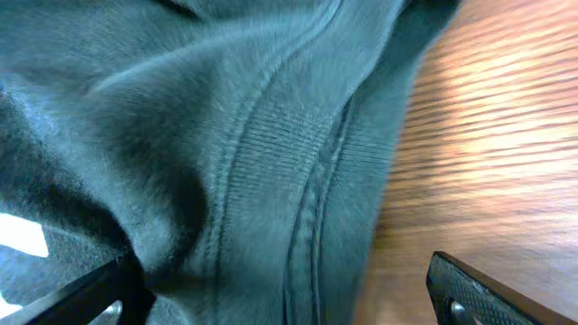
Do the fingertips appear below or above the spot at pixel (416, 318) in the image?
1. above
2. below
1.
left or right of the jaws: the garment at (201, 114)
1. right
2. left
2.
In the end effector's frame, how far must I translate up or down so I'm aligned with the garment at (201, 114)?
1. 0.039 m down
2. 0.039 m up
2.
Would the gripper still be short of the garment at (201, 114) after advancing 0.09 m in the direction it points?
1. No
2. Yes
1.
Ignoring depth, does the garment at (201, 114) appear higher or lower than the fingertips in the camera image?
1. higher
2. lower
1.
